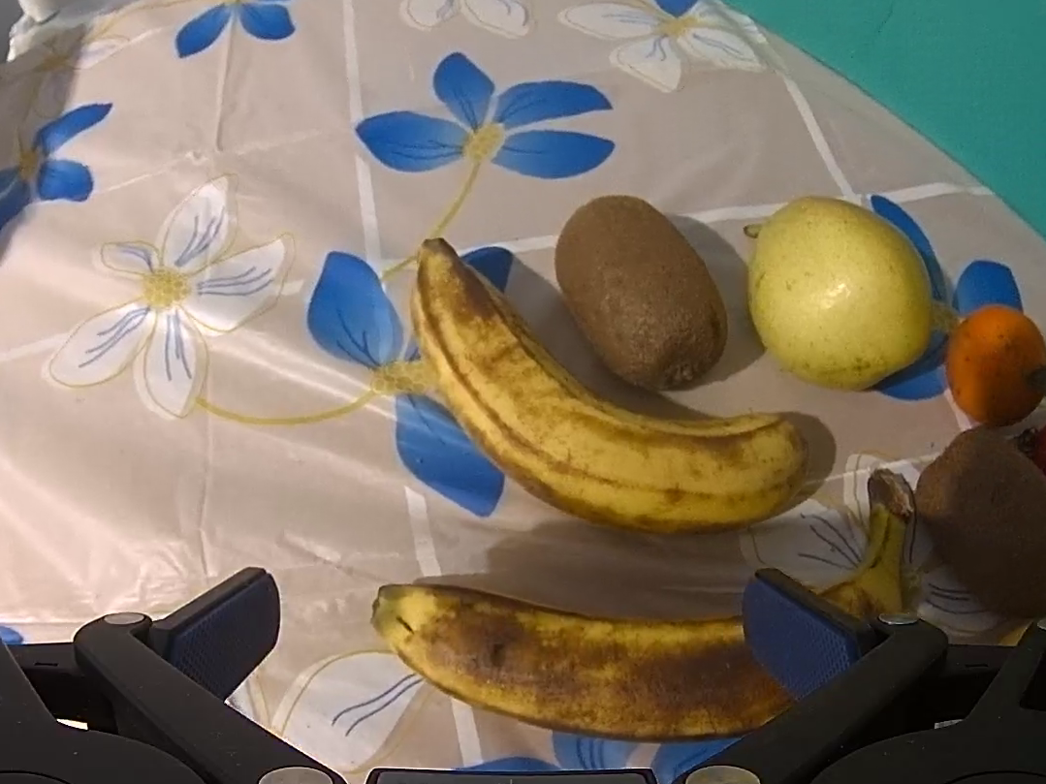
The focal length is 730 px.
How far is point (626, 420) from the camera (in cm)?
20.1
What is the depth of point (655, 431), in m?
0.198
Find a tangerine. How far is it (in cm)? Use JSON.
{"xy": [997, 363], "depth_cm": 20.3}
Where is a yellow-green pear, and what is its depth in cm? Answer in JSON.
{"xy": [841, 291], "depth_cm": 19.9}
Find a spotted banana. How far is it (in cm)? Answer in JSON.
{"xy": [585, 662], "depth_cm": 17.4}
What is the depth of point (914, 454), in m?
0.225
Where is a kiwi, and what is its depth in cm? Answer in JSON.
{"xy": [640, 303], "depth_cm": 21.4}
